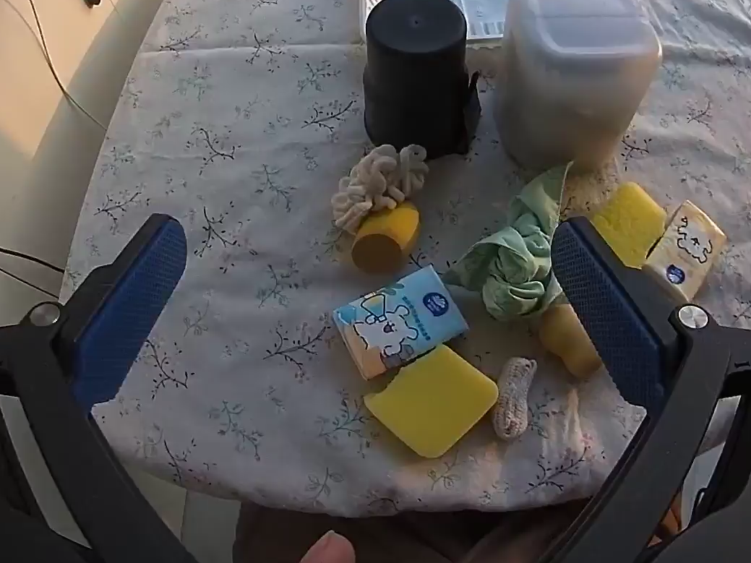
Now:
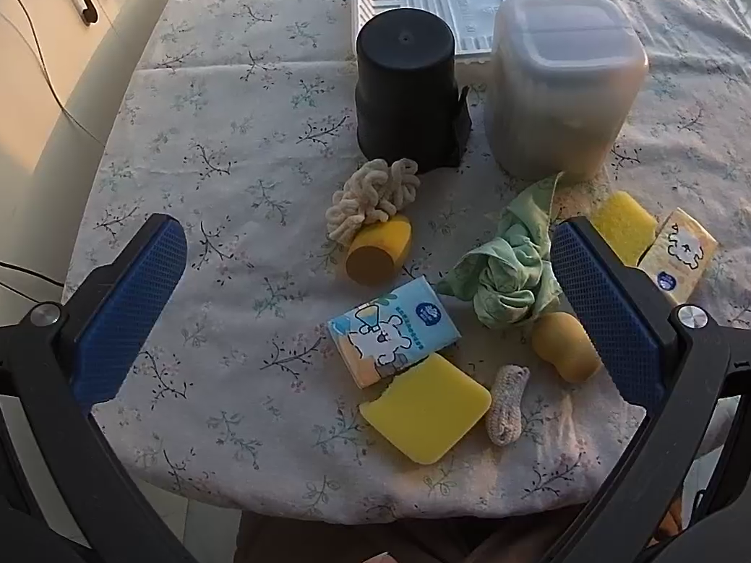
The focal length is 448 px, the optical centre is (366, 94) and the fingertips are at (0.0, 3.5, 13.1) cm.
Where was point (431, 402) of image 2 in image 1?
[437, 394]
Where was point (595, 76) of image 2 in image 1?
[608, 64]
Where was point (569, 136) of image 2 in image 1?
[581, 124]
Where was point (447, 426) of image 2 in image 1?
[452, 419]
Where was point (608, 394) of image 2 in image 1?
[612, 389]
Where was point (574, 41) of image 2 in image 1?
[587, 28]
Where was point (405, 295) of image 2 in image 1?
[412, 285]
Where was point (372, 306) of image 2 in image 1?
[378, 295]
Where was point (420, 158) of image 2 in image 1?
[429, 144]
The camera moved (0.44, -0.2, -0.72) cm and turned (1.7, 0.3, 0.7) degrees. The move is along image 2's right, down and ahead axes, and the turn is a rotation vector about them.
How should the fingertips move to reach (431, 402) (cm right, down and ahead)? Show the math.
In image 1: (437, 394)
Lens distortion: too large to triangulate
Depth by eye ≈ 22.4 cm
Right of the camera ≈ 4.0 cm
Down from the camera ≈ 18.8 cm
Offset = (right, down, depth) - fingertips = (4.0, 18.8, 22.4) - (0.0, 3.5, 13.1) = (4.0, 15.3, 9.3) cm
Between the fingers? no
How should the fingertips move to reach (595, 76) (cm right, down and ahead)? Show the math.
In image 1: (608, 64)
Lens distortion: too large to triangulate
Depth by eye ≈ 26.6 cm
Right of the camera ≈ 15.0 cm
Down from the camera ≈ -1.1 cm
Offset = (right, down, depth) - fingertips = (15.0, -1.1, 26.6) - (0.0, 3.5, 13.1) = (15.0, -4.6, 13.5) cm
Between the fingers? no
